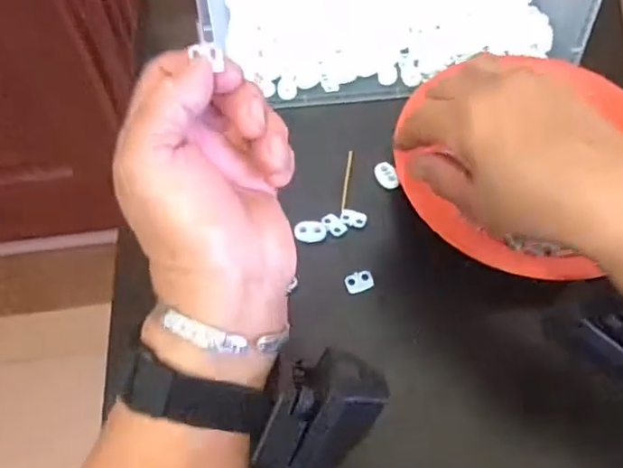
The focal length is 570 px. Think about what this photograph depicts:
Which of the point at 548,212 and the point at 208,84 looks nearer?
the point at 208,84

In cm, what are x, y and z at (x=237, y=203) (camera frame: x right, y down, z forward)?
(-3.1, -1.2, 23.7)

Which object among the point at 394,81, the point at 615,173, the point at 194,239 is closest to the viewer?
the point at 194,239

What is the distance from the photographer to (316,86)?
0.469m

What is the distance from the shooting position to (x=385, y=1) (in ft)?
1.667

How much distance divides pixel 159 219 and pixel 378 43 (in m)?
0.333

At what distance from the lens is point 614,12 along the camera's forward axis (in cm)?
51.7

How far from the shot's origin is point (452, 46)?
486 mm

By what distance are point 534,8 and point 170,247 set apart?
0.411 m

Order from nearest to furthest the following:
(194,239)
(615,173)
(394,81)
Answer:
(194,239) → (615,173) → (394,81)

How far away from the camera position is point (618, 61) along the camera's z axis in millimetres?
493

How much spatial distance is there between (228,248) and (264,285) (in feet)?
0.074

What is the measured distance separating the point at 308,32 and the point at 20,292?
4.511 ft

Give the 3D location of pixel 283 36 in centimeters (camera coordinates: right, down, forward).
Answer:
(-2.3, -16.6, 48.4)

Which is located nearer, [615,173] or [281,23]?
[615,173]

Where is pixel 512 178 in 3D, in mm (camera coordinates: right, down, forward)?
(98, -27, 281)

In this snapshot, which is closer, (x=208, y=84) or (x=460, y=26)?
(x=208, y=84)

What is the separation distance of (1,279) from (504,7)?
1.473 metres

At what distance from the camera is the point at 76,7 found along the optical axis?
0.571 meters

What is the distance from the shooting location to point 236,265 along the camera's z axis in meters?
0.227

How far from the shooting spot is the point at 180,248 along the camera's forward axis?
0.730 ft

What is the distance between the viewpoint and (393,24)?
0.500 metres

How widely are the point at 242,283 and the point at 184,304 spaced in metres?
0.024
